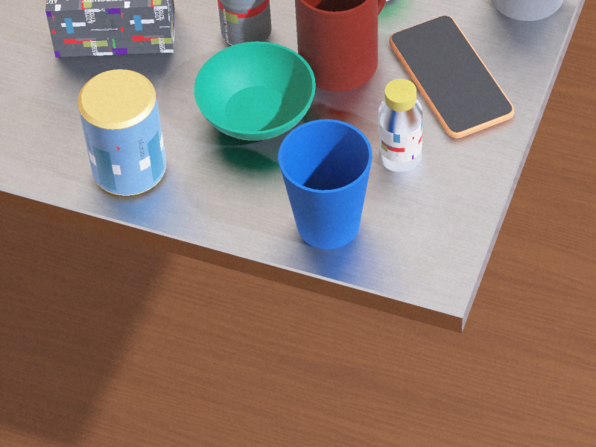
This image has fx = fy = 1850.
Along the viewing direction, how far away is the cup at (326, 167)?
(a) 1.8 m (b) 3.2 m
a

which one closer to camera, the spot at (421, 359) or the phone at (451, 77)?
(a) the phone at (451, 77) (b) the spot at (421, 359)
a

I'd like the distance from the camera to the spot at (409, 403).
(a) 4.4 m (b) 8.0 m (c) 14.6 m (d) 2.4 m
d

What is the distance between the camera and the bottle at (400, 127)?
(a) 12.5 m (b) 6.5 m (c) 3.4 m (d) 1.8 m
d

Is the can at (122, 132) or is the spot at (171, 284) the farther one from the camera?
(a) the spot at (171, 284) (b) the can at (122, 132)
a

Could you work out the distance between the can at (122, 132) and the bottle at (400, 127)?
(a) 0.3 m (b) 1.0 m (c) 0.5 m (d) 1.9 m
a

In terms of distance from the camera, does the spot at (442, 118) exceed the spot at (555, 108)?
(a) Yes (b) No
b

